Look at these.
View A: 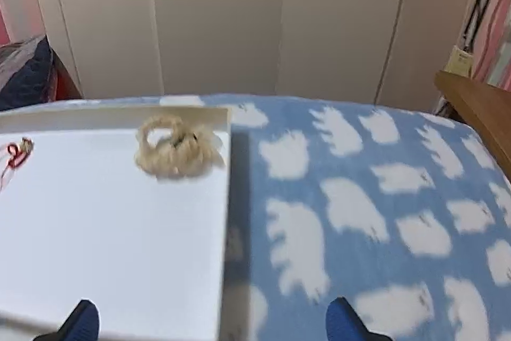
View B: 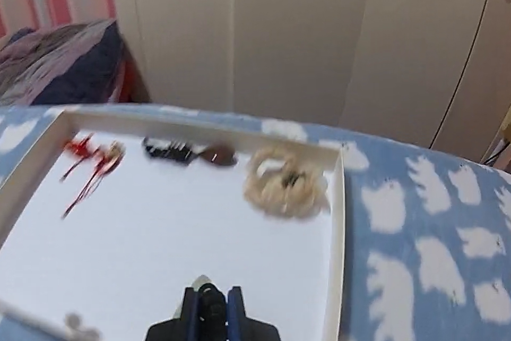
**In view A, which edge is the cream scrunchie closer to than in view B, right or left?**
Left.

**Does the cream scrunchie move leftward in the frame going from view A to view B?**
No.

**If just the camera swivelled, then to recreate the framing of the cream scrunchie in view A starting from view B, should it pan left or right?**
Right.

